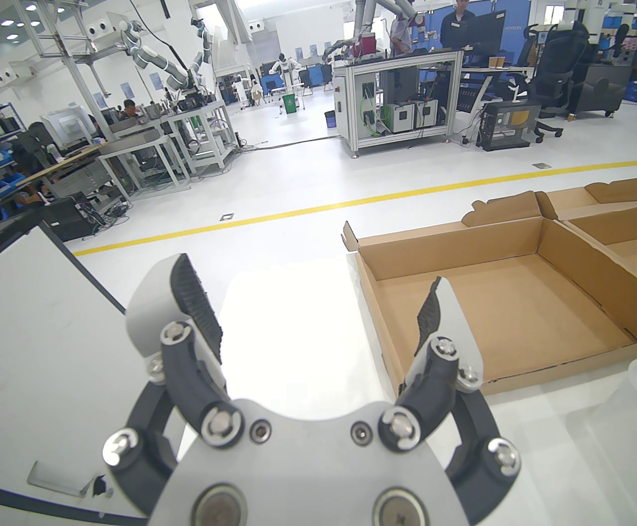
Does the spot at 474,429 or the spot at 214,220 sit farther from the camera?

spot at 214,220

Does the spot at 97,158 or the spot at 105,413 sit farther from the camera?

spot at 97,158

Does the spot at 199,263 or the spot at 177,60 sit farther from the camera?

spot at 177,60

